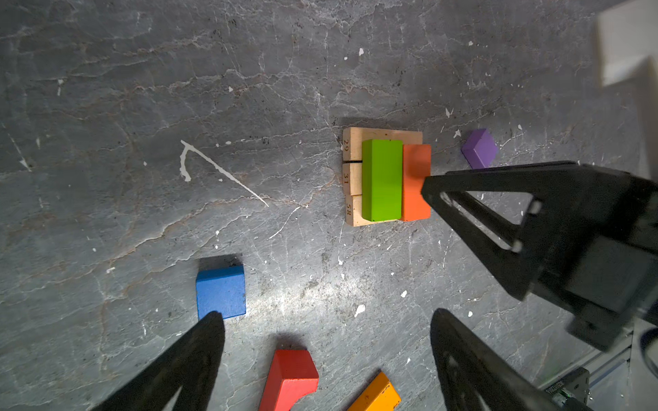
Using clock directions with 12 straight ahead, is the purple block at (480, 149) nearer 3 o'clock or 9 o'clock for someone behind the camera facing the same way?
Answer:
3 o'clock
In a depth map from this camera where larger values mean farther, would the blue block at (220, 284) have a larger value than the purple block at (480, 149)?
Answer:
no
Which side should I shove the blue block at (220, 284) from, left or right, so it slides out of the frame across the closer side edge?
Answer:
right
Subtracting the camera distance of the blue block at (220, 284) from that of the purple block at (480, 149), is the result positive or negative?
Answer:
positive
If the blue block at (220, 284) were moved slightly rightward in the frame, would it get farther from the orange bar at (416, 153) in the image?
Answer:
no
